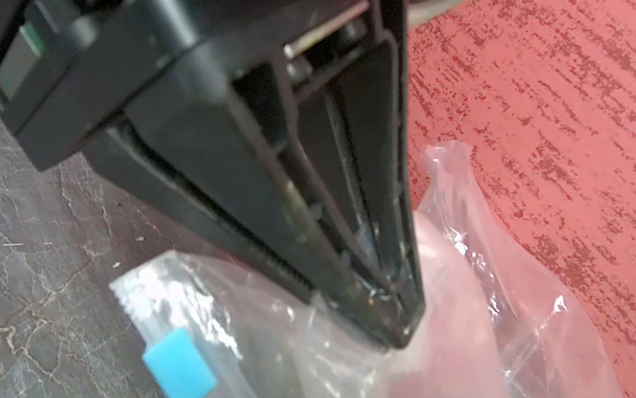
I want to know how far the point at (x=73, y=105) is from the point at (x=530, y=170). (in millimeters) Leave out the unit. 525
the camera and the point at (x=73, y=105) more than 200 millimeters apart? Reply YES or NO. NO.
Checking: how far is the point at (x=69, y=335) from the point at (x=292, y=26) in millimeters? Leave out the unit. 236
